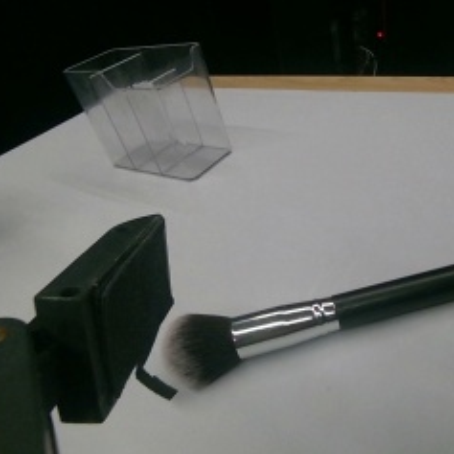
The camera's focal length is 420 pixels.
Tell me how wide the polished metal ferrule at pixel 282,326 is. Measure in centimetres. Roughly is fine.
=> I'd say 2 cm.
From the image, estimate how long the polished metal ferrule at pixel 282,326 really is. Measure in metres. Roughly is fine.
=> About 0.05 m, I think.
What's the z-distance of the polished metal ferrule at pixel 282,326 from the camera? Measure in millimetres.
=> It's 200 mm away.
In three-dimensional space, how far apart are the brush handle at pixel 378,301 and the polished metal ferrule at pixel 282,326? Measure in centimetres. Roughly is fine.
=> About 5 cm apart.
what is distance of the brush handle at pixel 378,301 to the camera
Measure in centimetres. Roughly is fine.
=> It's 20 cm away.
